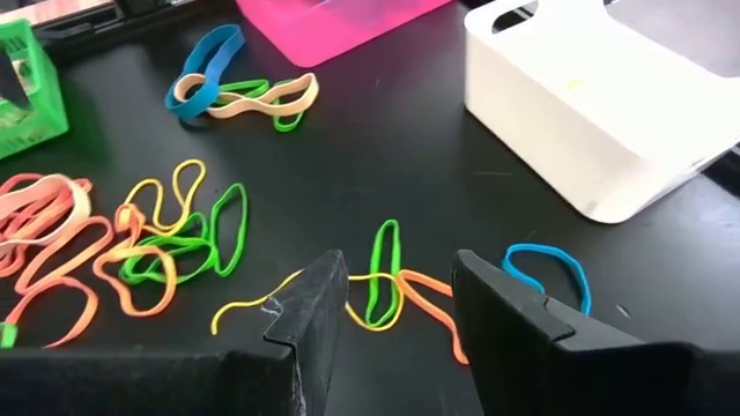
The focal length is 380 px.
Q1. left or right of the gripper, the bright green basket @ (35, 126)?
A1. left

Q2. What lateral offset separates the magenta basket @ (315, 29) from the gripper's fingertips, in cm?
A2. left 6.5 cm

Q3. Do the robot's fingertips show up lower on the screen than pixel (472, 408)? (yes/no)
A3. no

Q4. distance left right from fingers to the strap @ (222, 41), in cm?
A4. left 18.4 cm

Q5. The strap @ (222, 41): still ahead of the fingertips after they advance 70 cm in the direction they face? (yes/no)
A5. no

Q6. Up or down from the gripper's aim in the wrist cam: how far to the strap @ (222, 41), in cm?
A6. up 8.2 cm

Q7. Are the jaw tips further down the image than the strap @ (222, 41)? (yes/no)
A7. yes

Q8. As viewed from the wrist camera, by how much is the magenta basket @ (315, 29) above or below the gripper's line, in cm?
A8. up 8.8 cm

